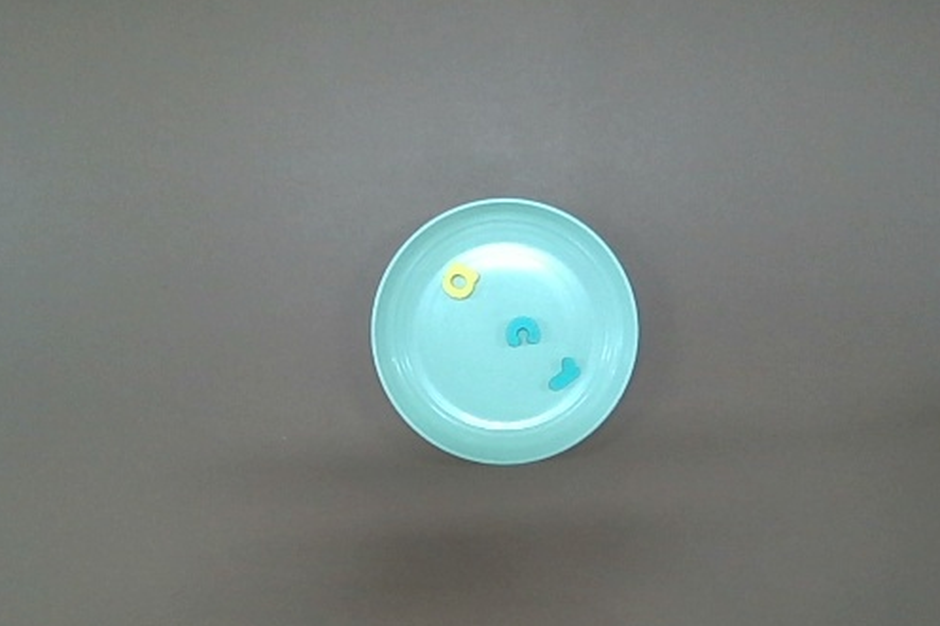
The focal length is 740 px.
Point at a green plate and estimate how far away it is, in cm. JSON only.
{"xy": [504, 311], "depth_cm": 55.8}
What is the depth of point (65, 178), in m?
0.558
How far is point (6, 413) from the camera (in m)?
0.584
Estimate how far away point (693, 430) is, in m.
0.575
